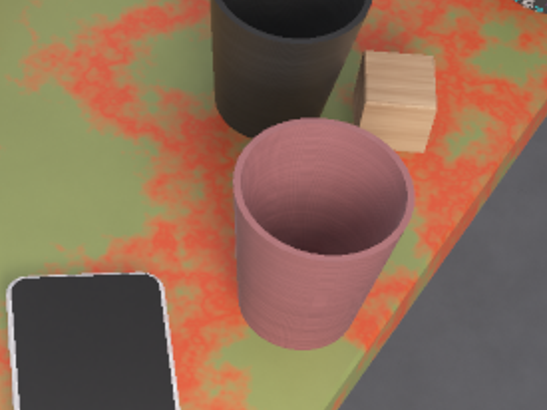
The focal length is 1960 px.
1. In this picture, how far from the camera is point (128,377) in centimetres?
About 82.9 cm
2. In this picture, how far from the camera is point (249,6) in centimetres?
About 93.0 cm
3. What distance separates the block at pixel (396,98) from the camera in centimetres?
About 91.2 cm
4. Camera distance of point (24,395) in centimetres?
About 81.7 cm
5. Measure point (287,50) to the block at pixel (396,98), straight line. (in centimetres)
About 7.1 cm
